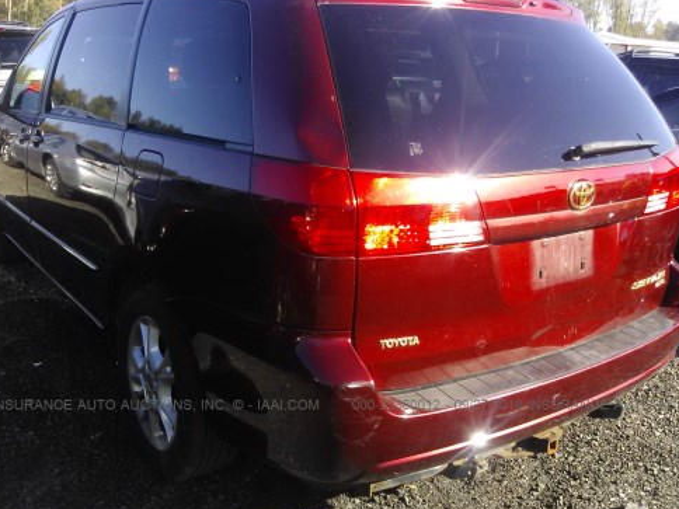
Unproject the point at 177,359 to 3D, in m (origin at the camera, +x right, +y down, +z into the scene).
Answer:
(-0.56, 0.37, 2.49)

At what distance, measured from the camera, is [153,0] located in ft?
9.54

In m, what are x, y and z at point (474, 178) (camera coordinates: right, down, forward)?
(0.40, -0.22, 2.09)

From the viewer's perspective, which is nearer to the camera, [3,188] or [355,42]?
[355,42]

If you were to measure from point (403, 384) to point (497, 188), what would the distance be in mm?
645

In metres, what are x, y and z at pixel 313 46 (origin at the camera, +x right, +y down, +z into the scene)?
(-0.08, -0.61, 2.09)

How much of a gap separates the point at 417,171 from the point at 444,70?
0.42 metres

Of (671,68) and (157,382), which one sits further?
(671,68)

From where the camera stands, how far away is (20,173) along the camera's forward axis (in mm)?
4124

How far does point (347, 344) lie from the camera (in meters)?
2.01

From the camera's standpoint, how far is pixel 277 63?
6.96 feet

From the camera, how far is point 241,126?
218cm

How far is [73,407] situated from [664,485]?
8.32 ft

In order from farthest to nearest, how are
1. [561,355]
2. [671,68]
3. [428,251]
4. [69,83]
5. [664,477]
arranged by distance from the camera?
1. [671,68]
2. [69,83]
3. [664,477]
4. [561,355]
5. [428,251]

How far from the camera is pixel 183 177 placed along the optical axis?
237 centimetres

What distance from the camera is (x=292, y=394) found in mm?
2019

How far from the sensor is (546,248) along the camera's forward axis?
88.9 inches

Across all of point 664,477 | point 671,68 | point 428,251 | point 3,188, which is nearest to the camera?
point 428,251

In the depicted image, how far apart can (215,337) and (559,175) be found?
3.95 feet

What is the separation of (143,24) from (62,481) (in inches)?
72.4

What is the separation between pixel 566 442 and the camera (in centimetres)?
309

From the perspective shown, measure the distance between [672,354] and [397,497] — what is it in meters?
1.21

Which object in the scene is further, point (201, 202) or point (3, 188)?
point (3, 188)
